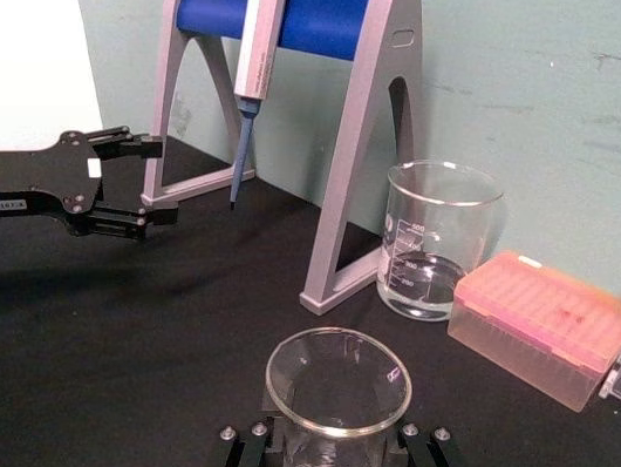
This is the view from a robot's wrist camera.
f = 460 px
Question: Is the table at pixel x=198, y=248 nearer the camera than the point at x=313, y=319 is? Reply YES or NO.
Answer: NO.

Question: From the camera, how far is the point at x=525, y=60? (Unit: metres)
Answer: 0.368 m.

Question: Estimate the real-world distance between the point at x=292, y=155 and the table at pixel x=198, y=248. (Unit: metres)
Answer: 0.191 m.

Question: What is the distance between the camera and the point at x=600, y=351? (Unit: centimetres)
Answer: 30.7 cm.

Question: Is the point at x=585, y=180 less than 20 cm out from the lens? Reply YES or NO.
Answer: NO.

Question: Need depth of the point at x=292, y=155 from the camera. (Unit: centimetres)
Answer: 60.9 cm.

